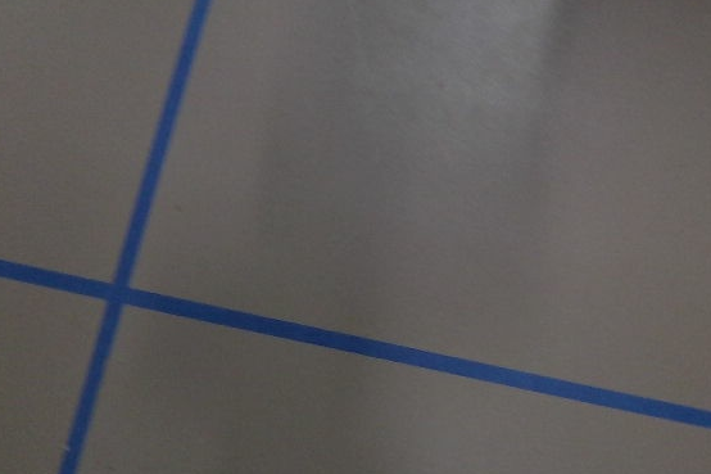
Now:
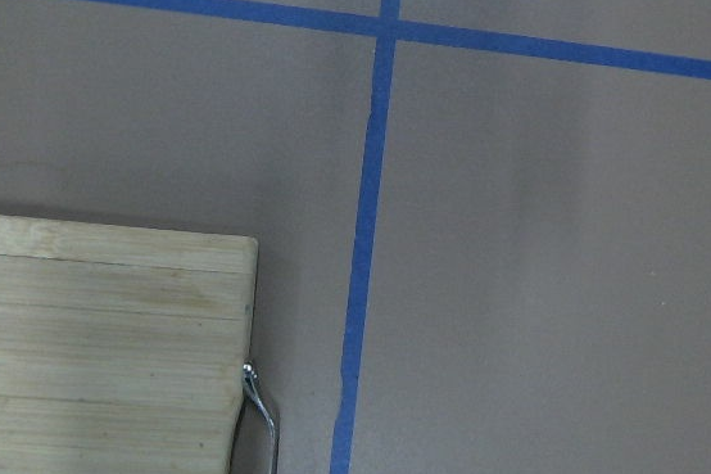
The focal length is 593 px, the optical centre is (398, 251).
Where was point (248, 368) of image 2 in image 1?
out of view
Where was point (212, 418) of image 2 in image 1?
out of view
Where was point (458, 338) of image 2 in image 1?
out of view
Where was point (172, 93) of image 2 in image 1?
out of view
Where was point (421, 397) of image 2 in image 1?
out of view
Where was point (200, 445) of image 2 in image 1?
out of view
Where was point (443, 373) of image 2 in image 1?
out of view
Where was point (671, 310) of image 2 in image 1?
out of view
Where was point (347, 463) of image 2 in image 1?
out of view
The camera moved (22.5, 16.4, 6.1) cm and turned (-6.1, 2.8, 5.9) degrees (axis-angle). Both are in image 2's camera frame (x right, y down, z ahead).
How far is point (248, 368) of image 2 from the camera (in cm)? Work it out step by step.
In image 1: out of view, so can't triangulate
Estimated depth: about 29.6 cm
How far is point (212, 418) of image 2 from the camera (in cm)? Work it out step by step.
In image 1: out of view, so can't triangulate
Estimated depth: about 29.3 cm
